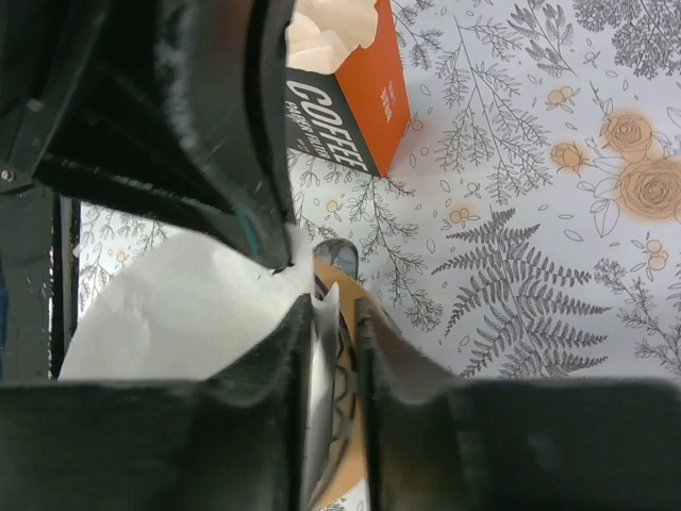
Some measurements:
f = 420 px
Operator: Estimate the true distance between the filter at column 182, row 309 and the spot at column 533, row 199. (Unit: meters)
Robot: 0.237 meters
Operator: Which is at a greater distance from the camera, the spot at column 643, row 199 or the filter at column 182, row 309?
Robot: the spot at column 643, row 199
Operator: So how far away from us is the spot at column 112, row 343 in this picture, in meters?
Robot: 0.164 meters
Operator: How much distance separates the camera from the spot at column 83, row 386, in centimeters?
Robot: 3.4 centimeters
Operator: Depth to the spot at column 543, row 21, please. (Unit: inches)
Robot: 12.0 inches
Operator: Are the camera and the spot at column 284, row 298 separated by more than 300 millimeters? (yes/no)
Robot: no
